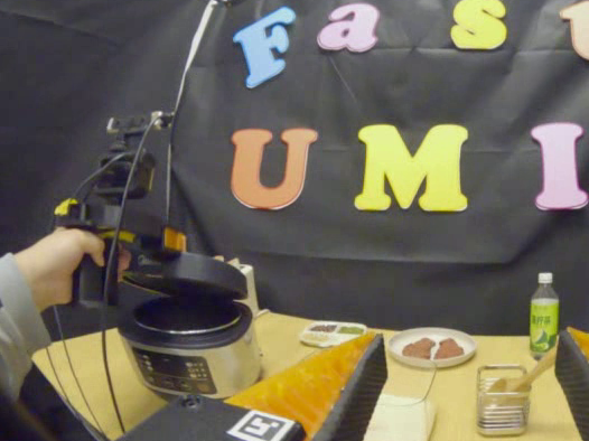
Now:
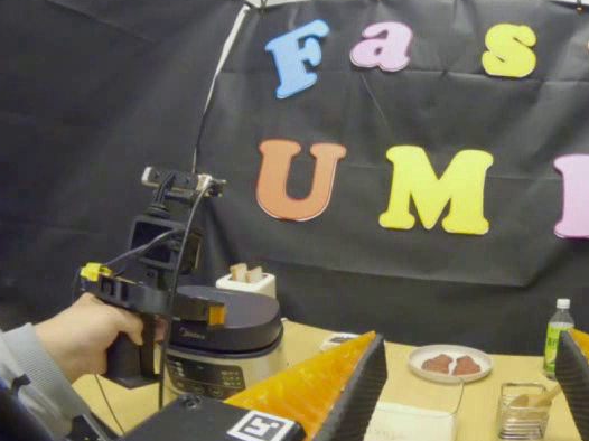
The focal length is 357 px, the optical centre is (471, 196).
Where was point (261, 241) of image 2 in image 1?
[238, 233]
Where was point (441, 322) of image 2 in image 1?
[423, 305]
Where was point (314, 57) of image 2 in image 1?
[281, 44]
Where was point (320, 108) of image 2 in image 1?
[290, 94]
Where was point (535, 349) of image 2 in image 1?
[520, 329]
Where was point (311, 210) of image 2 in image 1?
[286, 198]
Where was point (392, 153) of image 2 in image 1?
[364, 134]
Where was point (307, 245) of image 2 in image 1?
[283, 233]
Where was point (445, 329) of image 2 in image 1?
[427, 312]
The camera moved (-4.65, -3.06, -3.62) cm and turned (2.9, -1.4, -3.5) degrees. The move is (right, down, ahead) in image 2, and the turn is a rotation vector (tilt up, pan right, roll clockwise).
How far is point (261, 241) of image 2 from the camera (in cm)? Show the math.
Match in image 1: (238, 233)
Lens distortion: too large to triangulate
Depth by eye ≈ 104.7 cm
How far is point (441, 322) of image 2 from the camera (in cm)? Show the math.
Match in image 1: (423, 305)
Lens distortion: too large to triangulate
Depth by eye ≈ 109.3 cm
